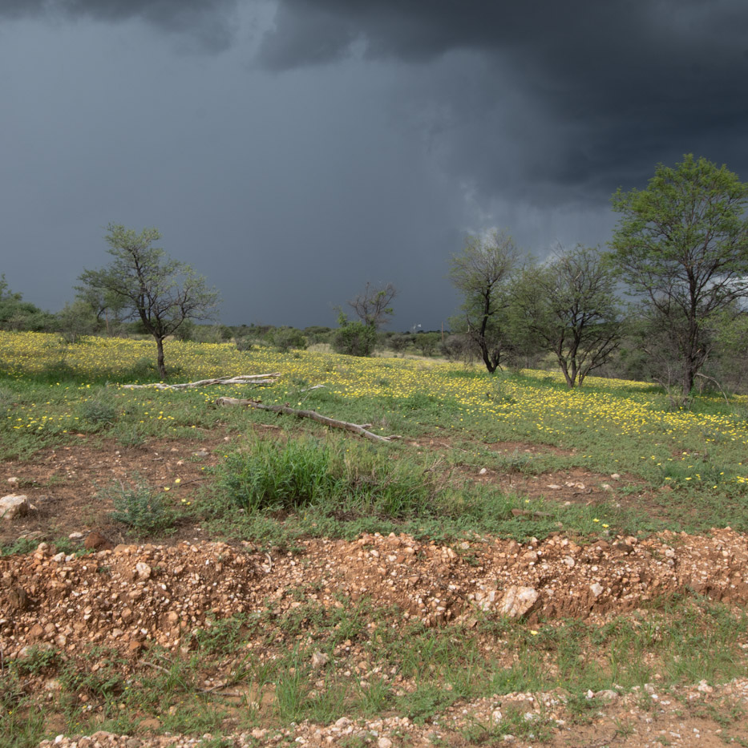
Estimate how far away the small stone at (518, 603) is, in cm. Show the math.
Opposite edges: (501, 601), (536, 600)
True size: about 28.1 cm
Size in the image = sqrt((536 - 501)^2 + (601 - 600)^2) = 35 px
Focal length: about 510 px
Distance from the camera = focal length * true size / size in the image = 510 * 28.1 / 35 = 409.5 cm
